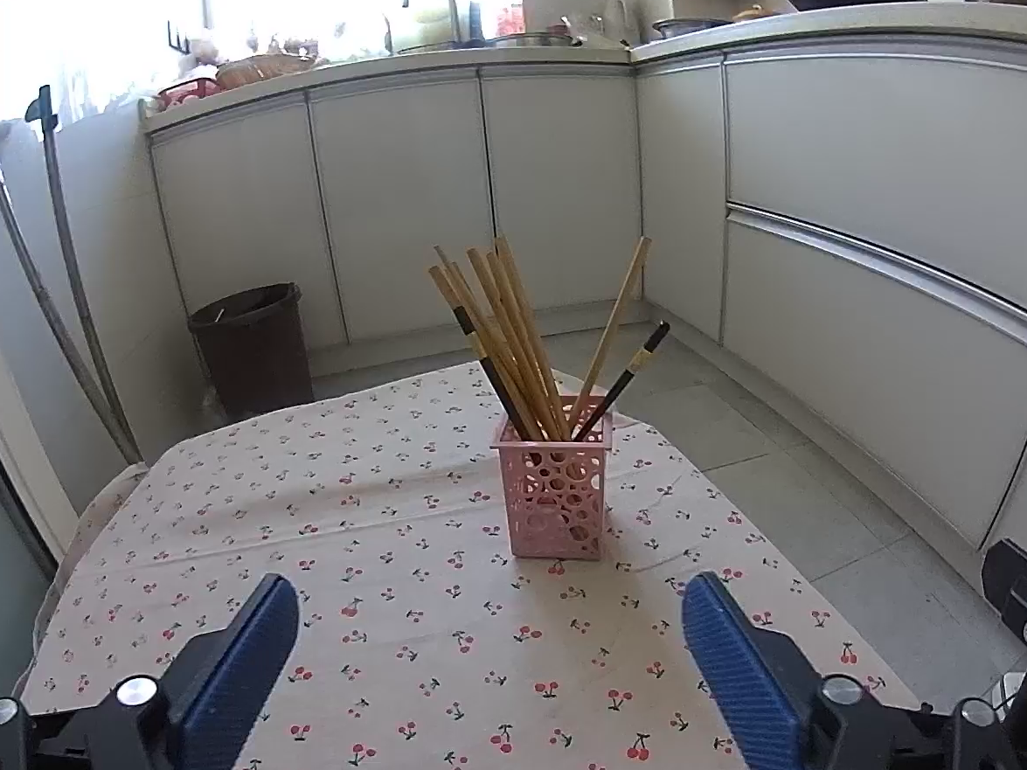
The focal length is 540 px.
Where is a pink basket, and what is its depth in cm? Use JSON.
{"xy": [553, 485], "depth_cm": 35.7}
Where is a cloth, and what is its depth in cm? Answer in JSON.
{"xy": [490, 757], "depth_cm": 25.9}
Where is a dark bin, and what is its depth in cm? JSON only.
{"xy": [247, 335], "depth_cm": 97.1}
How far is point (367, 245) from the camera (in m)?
1.209
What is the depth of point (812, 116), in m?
0.637
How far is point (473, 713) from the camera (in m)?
0.285
